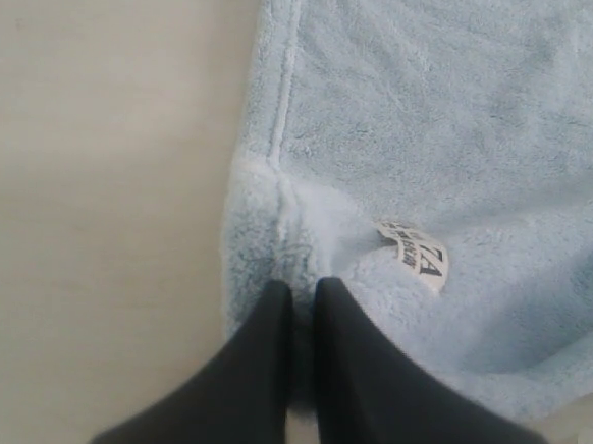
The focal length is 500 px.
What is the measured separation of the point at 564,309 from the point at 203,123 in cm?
18.8

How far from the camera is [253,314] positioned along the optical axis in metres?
0.097

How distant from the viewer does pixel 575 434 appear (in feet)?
0.692

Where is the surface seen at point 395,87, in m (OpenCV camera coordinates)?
(0.051, -0.070, 0.258)

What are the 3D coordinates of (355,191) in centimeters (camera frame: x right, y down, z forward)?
(2.8, -1.4, 23.7)

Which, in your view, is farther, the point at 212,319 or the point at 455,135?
the point at 455,135

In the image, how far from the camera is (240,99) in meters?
0.258

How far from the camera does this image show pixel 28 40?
0.851 ft

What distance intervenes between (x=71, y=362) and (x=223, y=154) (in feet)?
0.365

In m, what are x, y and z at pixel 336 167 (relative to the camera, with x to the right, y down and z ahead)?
(0.019, -0.026, 0.240)

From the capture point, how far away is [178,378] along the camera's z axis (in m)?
0.207

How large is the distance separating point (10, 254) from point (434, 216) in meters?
0.189

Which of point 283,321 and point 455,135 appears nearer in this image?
point 283,321

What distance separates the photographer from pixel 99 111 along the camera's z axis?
0.248m

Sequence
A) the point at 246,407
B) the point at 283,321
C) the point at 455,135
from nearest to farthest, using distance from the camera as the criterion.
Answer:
the point at 246,407, the point at 283,321, the point at 455,135

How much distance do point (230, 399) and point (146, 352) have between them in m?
0.154

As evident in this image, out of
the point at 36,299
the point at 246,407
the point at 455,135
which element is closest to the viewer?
the point at 246,407

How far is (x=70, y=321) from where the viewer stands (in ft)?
0.692

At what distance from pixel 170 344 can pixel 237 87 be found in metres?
0.133

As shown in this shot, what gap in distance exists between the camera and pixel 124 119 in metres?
0.247

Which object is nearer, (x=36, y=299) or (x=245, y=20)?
(x=36, y=299)

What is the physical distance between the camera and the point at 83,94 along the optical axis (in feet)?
0.825

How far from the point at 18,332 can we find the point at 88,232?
1.88 inches
